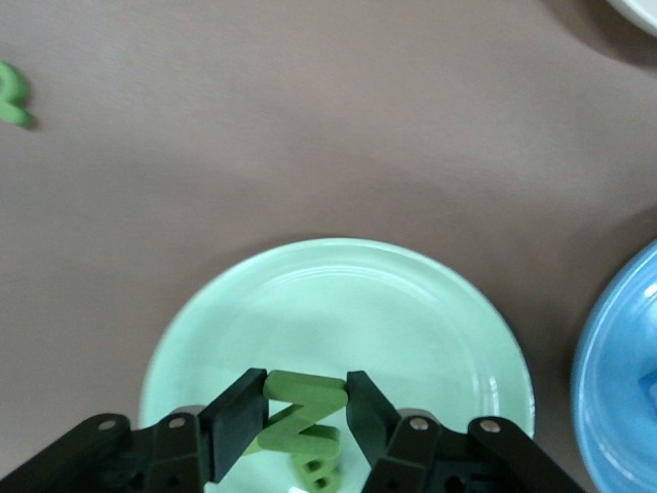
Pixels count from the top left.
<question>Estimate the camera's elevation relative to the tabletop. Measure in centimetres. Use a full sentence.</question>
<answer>The camera is 21.3 centimetres above the tabletop.</answer>
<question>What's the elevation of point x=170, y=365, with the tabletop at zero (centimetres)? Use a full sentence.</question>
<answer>Relative to the tabletop, the height of point x=170, y=365 is 2.4 centimetres.</answer>
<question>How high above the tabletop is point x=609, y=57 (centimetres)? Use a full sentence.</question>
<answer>Relative to the tabletop, the height of point x=609, y=57 is 0.0 centimetres.</answer>
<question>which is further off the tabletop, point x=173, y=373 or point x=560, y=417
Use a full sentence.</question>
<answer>Of point x=173, y=373 and point x=560, y=417, point x=173, y=373 is higher.</answer>
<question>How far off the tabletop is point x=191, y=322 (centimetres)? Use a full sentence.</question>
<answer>Point x=191, y=322 is 2.6 centimetres above the tabletop.</answer>
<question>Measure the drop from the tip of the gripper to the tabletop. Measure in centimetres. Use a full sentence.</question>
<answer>The fingertips are 5.9 centimetres off the tabletop.</answer>
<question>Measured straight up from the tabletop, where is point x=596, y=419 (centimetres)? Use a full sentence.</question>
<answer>Point x=596, y=419 is 1.6 centimetres above the tabletop.</answer>
